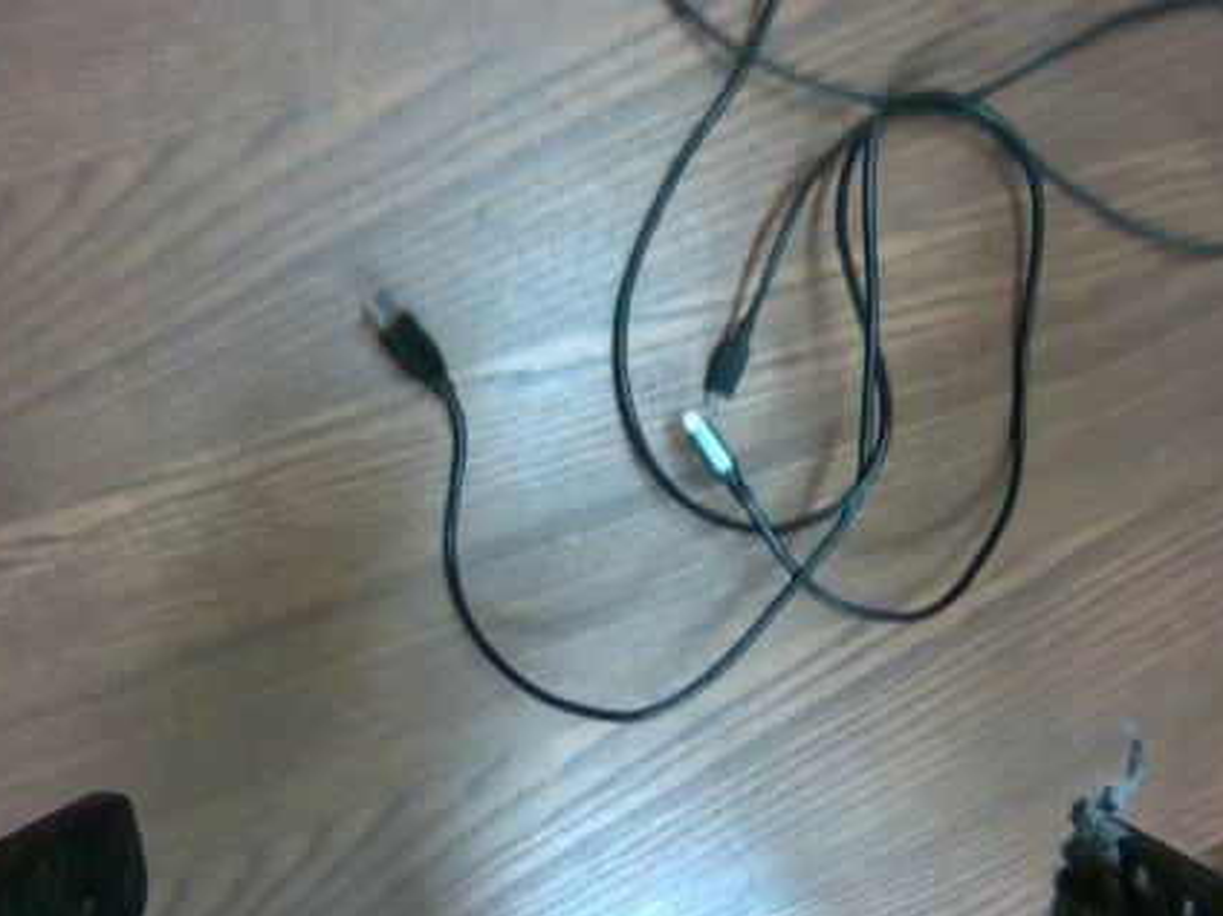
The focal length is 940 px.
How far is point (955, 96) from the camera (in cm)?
41.7
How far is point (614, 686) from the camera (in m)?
0.419
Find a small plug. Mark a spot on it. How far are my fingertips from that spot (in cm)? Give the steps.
Where the fingertips would meet: at (603, 854), depth ≈ 9.5 cm
Small plug: at (394, 327), depth ≈ 38.7 cm
Forward = object depth - fingertip depth = 38.7 - 9.5 = 29.2 cm
Right of the fingertips ≈ -8.9 cm
Down from the fingertips ≈ -11.3 cm
Distance = √(forward² + right² + down²) = √(29.2² + (-8.9)² + (-11.3)²) = 32.6 cm
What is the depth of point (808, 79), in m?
0.408
